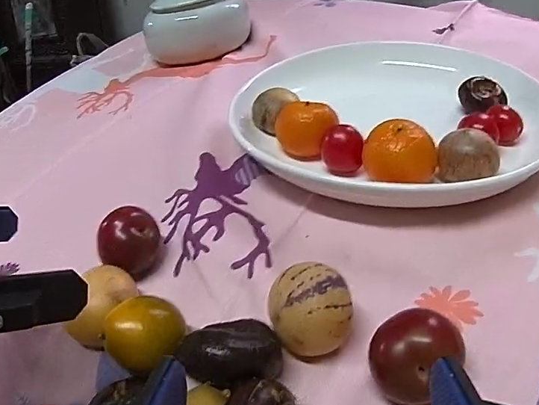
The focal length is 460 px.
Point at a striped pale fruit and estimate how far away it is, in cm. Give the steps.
Pixel: (310, 310)
Edges: (299, 263), (322, 355)
Size in pixels = √((322 - 299)² + (355 - 263)²) = 95 px
Actual size ≈ 4.1 cm
Distance = focal length × actual size / size in pixels = 460 × 4.1 / 95 = 19.9 cm
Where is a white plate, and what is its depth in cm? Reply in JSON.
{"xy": [373, 84], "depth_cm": 40.6}
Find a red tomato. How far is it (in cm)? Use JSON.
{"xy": [344, 141], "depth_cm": 28.6}
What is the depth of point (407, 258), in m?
0.246
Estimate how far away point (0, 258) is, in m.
0.285
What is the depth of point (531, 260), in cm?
23.5
